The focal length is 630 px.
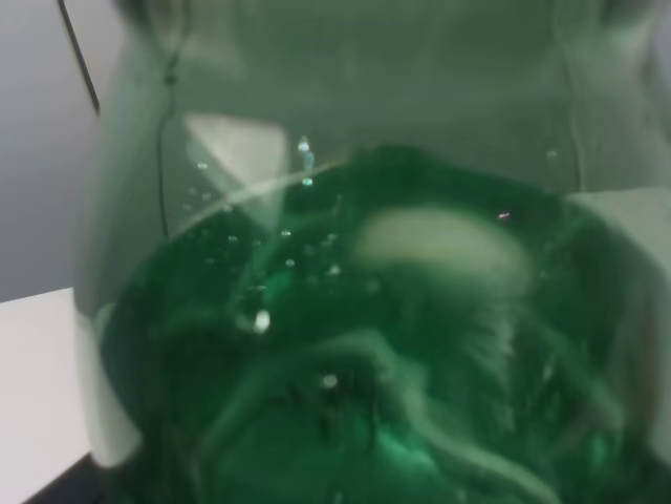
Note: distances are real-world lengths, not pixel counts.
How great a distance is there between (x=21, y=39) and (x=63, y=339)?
20.1 centimetres

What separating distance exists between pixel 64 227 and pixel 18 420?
0.233 meters

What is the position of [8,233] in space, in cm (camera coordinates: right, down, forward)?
(-24.0, -1.6, 46.4)

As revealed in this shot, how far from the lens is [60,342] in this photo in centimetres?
30.5

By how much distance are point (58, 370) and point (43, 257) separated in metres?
0.220

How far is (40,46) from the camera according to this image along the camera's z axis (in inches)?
15.59

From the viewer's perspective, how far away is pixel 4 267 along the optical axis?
480 mm

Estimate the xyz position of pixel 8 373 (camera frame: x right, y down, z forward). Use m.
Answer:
(-0.150, 0.053, 0.291)

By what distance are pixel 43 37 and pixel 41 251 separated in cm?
16.2

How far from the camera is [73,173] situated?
45.0 centimetres

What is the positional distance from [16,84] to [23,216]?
0.099 meters

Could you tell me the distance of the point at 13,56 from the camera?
39.5cm

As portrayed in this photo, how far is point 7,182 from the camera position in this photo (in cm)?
44.2

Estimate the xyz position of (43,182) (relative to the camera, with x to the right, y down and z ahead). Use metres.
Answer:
(-0.208, -0.051, 0.448)

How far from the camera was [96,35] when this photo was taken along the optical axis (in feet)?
1.313

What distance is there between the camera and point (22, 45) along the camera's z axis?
1.289 ft

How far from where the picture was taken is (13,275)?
48.5 cm

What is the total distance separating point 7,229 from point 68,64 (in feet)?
0.441
